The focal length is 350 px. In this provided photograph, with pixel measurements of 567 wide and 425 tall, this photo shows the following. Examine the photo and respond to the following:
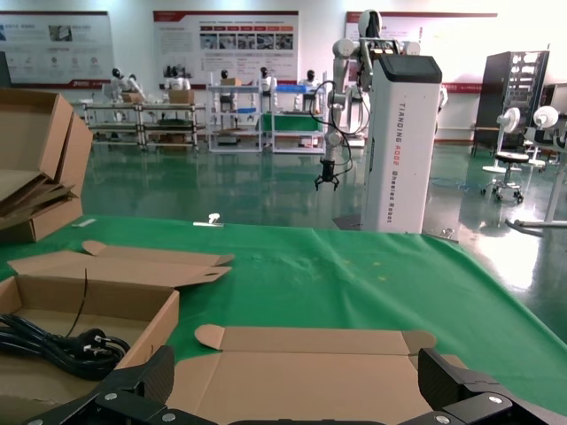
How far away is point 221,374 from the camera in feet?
1.277

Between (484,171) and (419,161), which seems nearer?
(419,161)

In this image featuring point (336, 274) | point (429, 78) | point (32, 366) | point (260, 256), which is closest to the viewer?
point (32, 366)

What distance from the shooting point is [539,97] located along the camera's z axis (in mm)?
4566

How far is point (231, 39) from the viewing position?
5671 millimetres

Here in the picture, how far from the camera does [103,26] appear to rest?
5632 mm

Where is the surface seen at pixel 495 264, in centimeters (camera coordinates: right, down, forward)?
(134.0, 32.1, 219.1)

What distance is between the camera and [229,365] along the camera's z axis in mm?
405

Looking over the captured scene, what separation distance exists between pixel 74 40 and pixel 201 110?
2.426m

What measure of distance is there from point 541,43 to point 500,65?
85.0 centimetres

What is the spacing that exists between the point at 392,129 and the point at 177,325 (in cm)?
130.0

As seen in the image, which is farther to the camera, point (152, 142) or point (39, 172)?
point (152, 142)

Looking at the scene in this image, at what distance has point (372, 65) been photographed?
1.704 metres

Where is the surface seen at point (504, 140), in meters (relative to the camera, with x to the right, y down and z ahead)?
(2.862, -0.962, 4.483)

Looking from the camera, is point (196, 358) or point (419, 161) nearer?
point (196, 358)

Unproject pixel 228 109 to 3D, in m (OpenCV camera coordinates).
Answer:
(-0.886, -1.627, 5.385)

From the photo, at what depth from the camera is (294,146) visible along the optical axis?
535.3cm

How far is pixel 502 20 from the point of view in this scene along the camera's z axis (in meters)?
5.000

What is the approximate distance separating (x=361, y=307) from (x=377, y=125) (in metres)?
1.182

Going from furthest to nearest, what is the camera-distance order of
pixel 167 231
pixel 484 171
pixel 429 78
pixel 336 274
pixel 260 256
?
pixel 484 171 > pixel 429 78 > pixel 167 231 > pixel 260 256 > pixel 336 274

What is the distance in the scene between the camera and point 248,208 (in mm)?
3168

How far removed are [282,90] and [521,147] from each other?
3268 mm

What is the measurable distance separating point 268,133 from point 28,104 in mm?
4487
